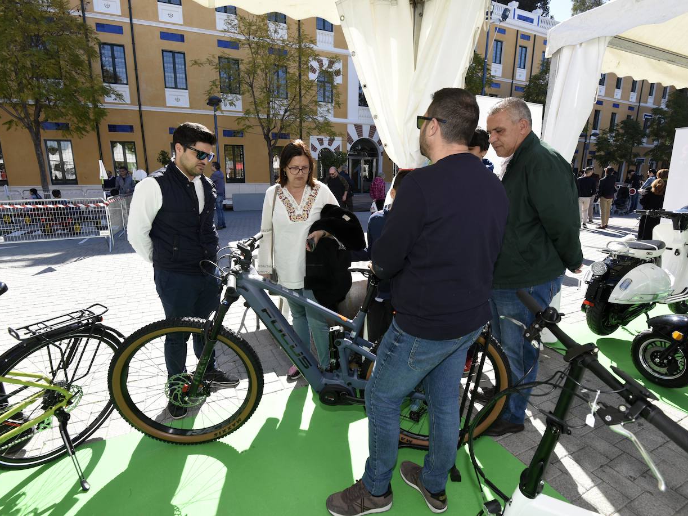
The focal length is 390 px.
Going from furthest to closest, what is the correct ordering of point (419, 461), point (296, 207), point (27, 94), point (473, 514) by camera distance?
point (27, 94) > point (296, 207) > point (419, 461) > point (473, 514)

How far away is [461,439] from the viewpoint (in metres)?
2.50

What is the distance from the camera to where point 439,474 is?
2037 mm

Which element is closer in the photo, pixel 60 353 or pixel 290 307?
pixel 60 353

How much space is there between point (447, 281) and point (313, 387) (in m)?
1.48

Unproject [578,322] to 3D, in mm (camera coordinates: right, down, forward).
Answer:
(2819, 778, 4716)

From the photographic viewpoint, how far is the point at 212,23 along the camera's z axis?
19.3 meters

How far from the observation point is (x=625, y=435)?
111 centimetres

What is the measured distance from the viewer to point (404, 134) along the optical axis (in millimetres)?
3297

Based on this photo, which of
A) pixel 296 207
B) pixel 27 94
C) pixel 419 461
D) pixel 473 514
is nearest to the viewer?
pixel 473 514

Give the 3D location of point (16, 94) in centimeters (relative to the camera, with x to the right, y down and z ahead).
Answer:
(-1169, -584, 1402)

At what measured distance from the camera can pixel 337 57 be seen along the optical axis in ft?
64.3

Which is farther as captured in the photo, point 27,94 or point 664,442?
point 27,94

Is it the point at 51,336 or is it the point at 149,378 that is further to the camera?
the point at 149,378

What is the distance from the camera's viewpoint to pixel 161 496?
7.35ft

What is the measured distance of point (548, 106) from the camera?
3919 millimetres

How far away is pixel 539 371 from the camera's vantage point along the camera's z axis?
3.58 meters

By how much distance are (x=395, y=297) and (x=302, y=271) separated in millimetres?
1435

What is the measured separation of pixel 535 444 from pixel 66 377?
3.05 metres

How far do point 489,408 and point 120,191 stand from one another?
52.5ft

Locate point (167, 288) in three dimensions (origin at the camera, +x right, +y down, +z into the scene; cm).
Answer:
(-121, 21, 271)

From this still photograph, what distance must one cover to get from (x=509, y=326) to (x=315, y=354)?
184 centimetres

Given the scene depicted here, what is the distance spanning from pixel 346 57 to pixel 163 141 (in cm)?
1118
